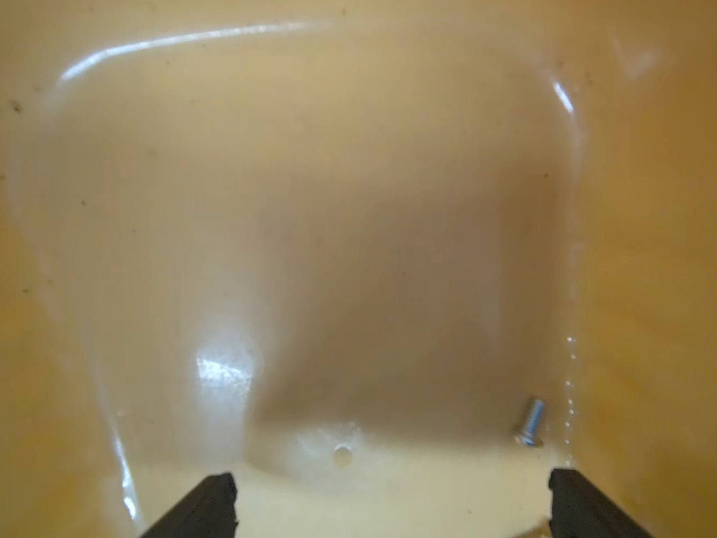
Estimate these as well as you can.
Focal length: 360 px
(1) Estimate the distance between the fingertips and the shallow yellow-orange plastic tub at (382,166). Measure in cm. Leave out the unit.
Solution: 8.1
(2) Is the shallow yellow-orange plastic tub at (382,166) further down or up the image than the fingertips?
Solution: up
